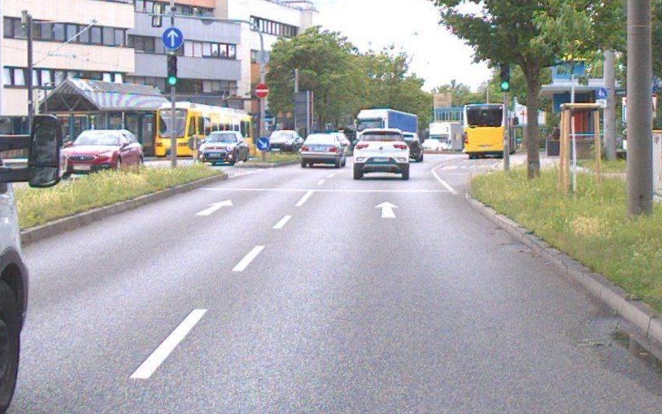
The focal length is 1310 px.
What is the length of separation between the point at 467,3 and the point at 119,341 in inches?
859

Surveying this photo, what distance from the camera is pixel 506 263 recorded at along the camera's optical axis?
14860mm

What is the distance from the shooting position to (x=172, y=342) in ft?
30.6

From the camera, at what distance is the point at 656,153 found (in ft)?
75.1

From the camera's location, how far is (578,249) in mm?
14373

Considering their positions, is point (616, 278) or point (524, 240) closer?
point (616, 278)

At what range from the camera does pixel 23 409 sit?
7314 mm

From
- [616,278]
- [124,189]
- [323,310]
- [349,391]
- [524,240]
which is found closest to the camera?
[349,391]

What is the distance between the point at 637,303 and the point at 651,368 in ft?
6.80

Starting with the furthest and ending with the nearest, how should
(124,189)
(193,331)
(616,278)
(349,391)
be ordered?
(124,189) > (616,278) > (193,331) > (349,391)

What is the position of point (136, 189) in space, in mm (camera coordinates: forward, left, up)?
(26416, 3864, 338)

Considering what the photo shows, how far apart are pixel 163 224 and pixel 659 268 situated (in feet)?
33.7

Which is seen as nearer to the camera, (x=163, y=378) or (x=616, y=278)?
(x=163, y=378)

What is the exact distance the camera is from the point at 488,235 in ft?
61.0

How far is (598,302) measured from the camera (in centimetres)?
1143

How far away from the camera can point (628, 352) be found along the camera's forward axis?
898 centimetres

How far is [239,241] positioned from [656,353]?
8778 millimetres

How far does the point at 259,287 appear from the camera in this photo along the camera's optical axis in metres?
12.8

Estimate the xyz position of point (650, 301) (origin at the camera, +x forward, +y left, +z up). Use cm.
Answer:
(1053, -257, -73)

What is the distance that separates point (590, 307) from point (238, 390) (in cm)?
435

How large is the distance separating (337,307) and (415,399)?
3892 millimetres

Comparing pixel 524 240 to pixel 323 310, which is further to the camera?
pixel 524 240

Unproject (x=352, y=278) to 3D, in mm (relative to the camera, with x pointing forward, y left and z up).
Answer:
(13458, -222, -692)
